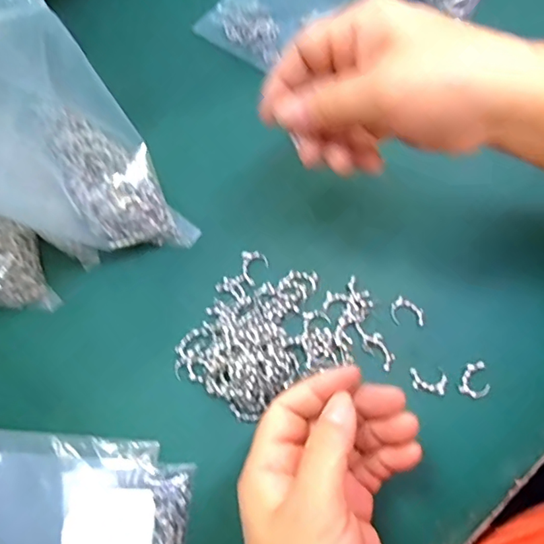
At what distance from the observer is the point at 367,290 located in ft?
1.045

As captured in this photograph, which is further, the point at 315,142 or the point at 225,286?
the point at 225,286

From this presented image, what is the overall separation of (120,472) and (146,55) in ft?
0.933

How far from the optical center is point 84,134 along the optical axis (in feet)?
1.065

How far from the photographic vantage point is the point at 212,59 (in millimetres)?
369

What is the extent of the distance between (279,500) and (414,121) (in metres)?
0.176

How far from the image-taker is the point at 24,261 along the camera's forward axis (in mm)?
306

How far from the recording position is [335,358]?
0.998 feet

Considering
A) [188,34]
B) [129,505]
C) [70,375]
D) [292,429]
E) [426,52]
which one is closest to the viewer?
[426,52]

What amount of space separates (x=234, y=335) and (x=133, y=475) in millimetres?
94

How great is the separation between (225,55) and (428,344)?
0.247 meters

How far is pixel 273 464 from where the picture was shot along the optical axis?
23.1cm

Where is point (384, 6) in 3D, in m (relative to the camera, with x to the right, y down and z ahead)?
(0.051, -0.120, 0.229)

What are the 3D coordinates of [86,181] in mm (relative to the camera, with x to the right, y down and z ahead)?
(-115, -56, 316)

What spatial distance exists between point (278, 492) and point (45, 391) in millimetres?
159

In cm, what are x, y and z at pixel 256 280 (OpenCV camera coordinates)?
(-1.0, 0.6, 32.2)

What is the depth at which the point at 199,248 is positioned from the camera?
33.2 cm

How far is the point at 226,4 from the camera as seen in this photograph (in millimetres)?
385

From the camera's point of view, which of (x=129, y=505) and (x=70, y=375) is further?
(x=70, y=375)

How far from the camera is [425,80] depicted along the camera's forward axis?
0.714 feet

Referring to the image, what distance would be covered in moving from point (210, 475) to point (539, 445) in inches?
7.44

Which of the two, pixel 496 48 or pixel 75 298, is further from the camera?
pixel 75 298

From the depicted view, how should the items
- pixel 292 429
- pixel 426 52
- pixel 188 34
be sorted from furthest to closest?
pixel 188 34 > pixel 292 429 > pixel 426 52
